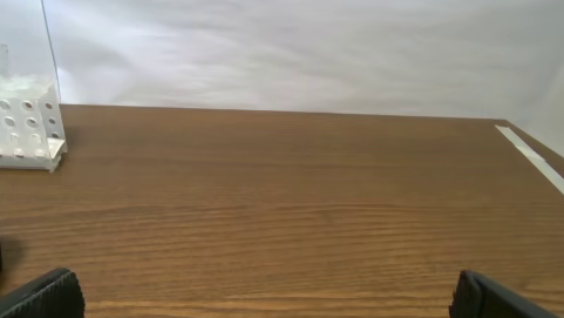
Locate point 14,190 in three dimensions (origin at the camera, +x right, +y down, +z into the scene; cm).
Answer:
(-28.1, 3.3, 38.8)

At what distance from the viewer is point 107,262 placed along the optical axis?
31.8 cm

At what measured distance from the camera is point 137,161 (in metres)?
0.47

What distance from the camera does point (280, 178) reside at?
46.7 cm

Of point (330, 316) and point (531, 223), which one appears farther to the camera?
point (531, 223)

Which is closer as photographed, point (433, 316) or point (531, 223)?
point (433, 316)

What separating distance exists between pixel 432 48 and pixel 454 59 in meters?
0.05

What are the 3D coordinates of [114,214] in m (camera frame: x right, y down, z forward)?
(-0.168, 0.055, 0.375)

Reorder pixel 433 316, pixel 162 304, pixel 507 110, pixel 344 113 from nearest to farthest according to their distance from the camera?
pixel 162 304, pixel 433 316, pixel 344 113, pixel 507 110

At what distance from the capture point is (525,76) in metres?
0.69

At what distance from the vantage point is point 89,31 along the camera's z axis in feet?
1.77

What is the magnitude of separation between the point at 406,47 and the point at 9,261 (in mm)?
592

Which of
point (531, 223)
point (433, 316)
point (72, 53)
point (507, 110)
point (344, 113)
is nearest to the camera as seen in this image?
point (433, 316)

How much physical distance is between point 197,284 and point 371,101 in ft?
1.53

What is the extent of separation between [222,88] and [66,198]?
0.30 metres

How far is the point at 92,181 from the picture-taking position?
0.42 metres

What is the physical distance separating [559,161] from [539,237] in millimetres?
244

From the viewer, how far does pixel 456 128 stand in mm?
669

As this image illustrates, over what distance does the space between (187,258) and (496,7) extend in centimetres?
59.5

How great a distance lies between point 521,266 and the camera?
0.38 meters

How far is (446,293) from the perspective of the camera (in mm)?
334

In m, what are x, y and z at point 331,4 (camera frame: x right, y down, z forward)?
(0.071, -0.225, 0.571)

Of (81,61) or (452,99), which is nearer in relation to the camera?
(81,61)
